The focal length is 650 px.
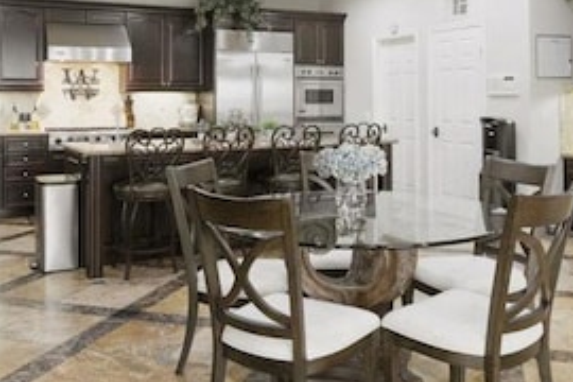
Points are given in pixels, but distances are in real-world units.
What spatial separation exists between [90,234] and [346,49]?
505cm

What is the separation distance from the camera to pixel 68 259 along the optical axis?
5.02 metres

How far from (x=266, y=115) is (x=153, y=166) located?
347cm

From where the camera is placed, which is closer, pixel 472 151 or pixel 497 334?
pixel 497 334

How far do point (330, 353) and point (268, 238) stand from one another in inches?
18.0

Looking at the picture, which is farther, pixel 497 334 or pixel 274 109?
pixel 274 109

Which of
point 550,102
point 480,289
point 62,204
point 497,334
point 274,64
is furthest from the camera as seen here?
point 274,64

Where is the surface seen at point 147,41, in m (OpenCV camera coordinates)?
(-1.70, -1.85, 7.79)

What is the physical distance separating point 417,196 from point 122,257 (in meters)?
2.56

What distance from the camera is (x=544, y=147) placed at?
6.22 meters

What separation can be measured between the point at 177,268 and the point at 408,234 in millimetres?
2780

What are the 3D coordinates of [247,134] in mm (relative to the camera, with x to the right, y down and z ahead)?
(-330, -494, 5476)

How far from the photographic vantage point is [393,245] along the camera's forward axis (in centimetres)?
249

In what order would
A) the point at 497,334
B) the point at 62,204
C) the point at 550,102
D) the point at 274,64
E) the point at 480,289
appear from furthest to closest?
the point at 274,64 > the point at 550,102 > the point at 62,204 > the point at 480,289 > the point at 497,334

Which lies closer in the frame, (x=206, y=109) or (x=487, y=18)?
(x=487, y=18)

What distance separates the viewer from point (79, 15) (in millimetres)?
7446

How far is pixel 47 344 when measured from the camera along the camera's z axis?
355 centimetres

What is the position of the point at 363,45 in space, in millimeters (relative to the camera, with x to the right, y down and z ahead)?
(1033, -1949, 8410)

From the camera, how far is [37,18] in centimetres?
726

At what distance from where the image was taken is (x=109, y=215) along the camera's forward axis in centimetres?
512

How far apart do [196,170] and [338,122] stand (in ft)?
18.6

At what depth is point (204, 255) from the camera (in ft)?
7.90

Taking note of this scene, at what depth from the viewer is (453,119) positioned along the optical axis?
281 inches
